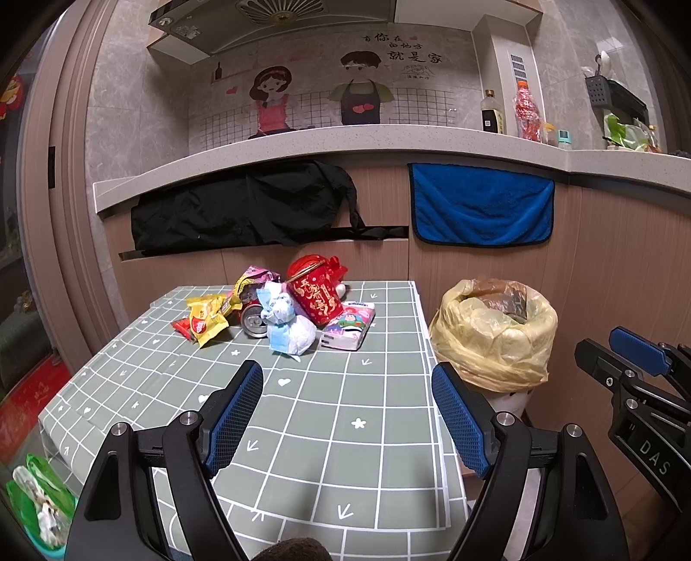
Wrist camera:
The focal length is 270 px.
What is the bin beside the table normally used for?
Holding trash

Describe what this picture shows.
Black gripper jaws with blue pads reach over a grey-green table with a white grid pattern, holding a small pile of colourful packets and a plush toy, in a kitchen with a lined bin and cloths hanging under the counter.

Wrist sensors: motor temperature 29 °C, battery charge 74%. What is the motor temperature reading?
The motor temperature is 29 °C.

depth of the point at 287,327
Roughly 34.7 centimeters.

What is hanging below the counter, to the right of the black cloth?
A blue towel

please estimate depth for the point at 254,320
Looks like 38.6 centimeters.

